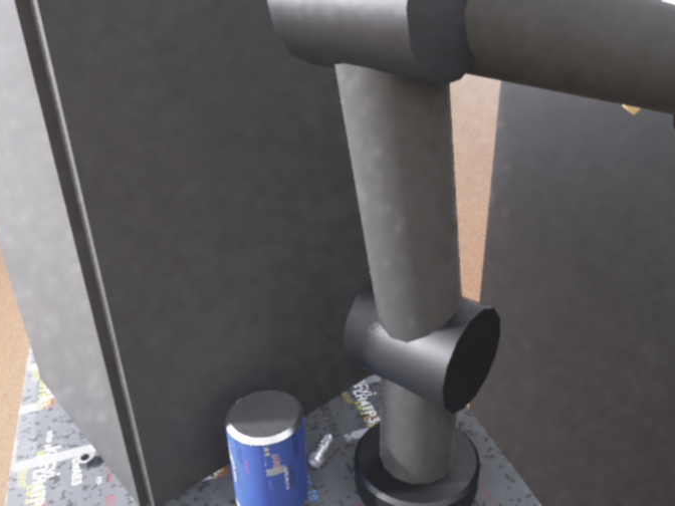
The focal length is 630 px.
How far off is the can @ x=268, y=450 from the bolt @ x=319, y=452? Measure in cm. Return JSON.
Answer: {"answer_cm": 12.5}
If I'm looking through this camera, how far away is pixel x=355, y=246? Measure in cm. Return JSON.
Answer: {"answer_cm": 70.7}
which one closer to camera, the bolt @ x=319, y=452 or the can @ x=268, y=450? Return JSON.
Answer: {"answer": "can"}
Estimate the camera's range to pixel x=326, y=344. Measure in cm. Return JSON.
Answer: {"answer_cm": 73.3}
